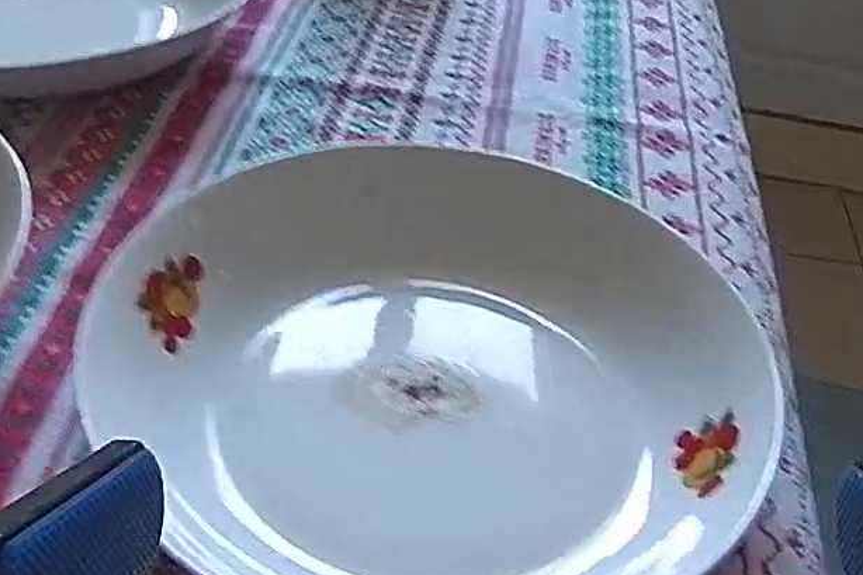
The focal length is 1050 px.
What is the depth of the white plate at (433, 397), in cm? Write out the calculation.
True size ≈ 17.6 cm
Edge pixels: (76, 350), (778, 450)
Size in pixels = √((778 - 76)² + (450 - 350)²) = 709 px
Depth = focal length × true size / size in pixels = 1050 × 17.6 / 709 = 26.1 cm
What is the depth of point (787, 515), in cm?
27.2
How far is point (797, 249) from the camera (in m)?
1.309
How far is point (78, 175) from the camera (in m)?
0.352
